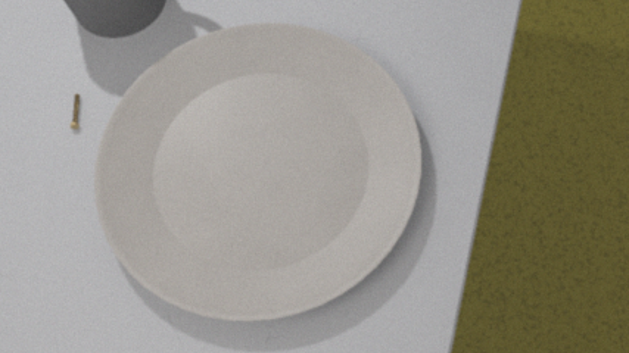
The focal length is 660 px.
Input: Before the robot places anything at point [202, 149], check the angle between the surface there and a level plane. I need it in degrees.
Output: 0
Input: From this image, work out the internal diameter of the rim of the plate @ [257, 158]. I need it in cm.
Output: 23
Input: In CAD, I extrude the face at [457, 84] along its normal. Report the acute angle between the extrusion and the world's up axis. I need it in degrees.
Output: 0
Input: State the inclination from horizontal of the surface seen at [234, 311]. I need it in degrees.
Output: 22
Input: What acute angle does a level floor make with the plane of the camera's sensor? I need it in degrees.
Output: 24
